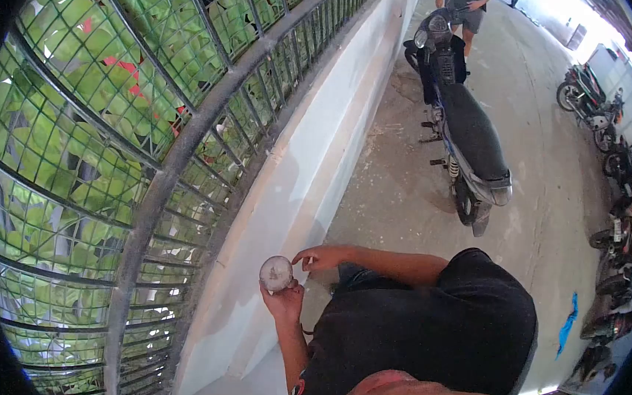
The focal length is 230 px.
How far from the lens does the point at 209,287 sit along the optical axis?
0.51 metres

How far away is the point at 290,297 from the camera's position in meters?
0.53

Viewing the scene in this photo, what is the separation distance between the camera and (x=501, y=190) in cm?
77.4

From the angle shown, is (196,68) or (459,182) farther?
(459,182)

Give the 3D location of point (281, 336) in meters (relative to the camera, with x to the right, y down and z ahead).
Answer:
(-0.085, 0.338, 0.472)

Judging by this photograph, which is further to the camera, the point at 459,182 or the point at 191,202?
the point at 459,182

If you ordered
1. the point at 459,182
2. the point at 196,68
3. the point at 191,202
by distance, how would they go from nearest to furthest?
the point at 196,68, the point at 191,202, the point at 459,182

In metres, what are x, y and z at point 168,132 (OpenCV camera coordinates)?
(-0.246, -0.104, 0.309)

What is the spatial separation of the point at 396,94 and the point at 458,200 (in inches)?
43.58

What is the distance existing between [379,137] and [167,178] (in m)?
1.69

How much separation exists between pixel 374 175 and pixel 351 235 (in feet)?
1.58

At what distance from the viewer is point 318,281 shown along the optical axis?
1484 mm

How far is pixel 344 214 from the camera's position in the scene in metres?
1.60

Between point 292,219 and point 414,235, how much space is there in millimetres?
976

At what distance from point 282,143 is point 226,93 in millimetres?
286

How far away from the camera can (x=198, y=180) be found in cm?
43.5

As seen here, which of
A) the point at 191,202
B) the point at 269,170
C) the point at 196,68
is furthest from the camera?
the point at 269,170

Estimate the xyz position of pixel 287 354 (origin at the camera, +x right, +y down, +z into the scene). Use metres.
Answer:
(-0.071, 0.385, 0.456)

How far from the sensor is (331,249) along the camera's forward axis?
0.57 metres

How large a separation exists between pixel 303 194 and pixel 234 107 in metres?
0.52

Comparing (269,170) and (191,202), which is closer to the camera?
(191,202)

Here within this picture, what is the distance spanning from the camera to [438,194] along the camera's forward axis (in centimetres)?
153.8

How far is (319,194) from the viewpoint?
3.211ft
